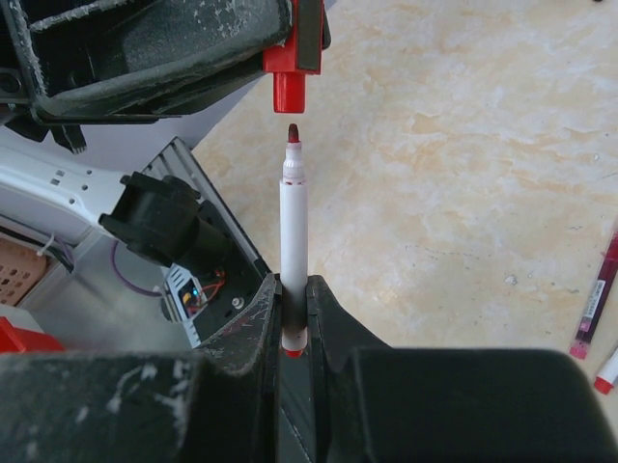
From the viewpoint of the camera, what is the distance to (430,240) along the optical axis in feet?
1.18

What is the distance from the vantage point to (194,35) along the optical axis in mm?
100

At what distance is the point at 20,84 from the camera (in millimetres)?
116

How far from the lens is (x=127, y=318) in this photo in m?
0.53

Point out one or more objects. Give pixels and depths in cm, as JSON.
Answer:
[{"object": "cap", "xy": [288, 88], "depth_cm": 10.1}, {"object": "white pen", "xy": [294, 222], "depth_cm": 12.0}]

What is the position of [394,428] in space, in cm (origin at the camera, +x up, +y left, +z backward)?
(-1.7, -0.7, -3.3)

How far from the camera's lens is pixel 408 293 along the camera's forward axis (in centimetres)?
34.8

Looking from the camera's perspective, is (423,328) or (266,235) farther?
(266,235)

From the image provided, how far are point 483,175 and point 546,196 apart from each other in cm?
5.8

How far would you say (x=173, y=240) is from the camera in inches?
15.25

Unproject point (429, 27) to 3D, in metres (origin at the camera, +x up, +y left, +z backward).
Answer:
(0.269, -0.157, -0.487)

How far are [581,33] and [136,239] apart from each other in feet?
1.59

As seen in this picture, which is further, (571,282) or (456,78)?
(456,78)

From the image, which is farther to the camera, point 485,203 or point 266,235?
point 266,235

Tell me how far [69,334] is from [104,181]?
0.34 m

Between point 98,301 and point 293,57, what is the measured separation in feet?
1.99

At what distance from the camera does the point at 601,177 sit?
30.8cm

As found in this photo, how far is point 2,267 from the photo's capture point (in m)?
0.66
